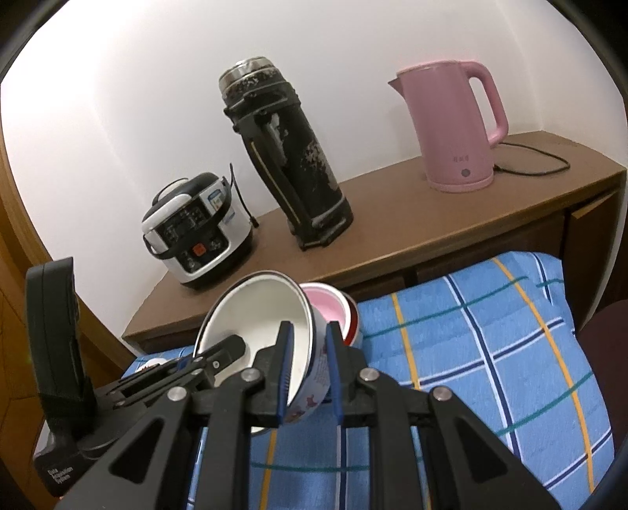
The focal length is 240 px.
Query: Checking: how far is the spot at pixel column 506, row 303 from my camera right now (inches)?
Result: 8.0 in
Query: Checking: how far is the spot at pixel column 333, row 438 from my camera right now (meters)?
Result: 0.191 m
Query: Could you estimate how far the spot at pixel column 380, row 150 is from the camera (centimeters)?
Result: 57.6 cm
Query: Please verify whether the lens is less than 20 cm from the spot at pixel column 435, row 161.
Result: no
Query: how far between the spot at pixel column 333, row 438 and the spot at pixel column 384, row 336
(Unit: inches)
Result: 5.2 in
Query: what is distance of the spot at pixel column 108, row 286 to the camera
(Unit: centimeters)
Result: 51.6 cm
